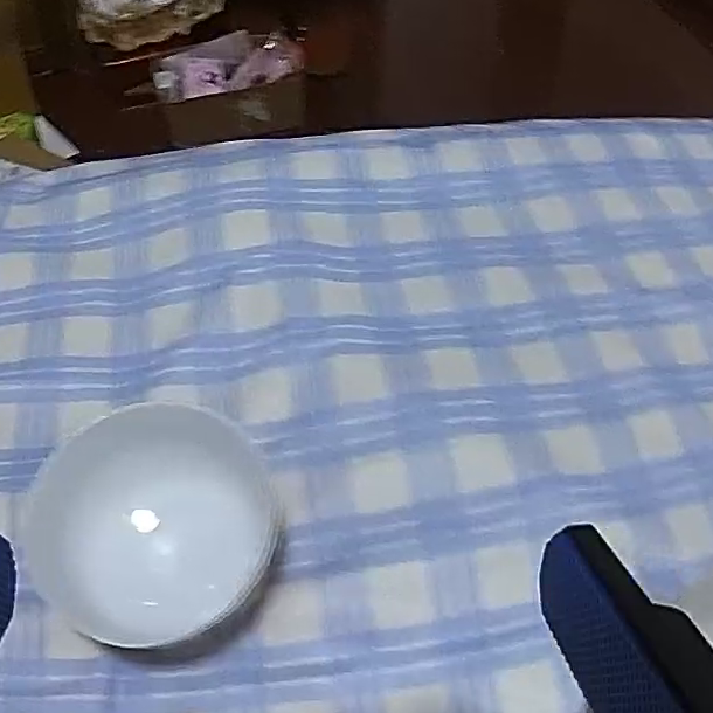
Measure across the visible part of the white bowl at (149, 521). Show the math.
Actual size ~ 11.0 cm
Opposite edges: (65, 442), (241, 607)
Size in the image = sqrt((241 - 65)**2 + (607 - 442)**2) = 241 px
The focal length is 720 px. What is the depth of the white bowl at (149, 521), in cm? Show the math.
Depth = focal length * actual size / size in the image = 720 * 11.0 / 241 = 32.9 cm
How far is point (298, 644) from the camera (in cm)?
29.7
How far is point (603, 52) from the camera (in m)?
1.441
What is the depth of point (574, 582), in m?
0.099
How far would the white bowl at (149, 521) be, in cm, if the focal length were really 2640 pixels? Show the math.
Depth = focal length * actual size / size in the image = 2640 * 11.0 / 241 = 120.5 cm
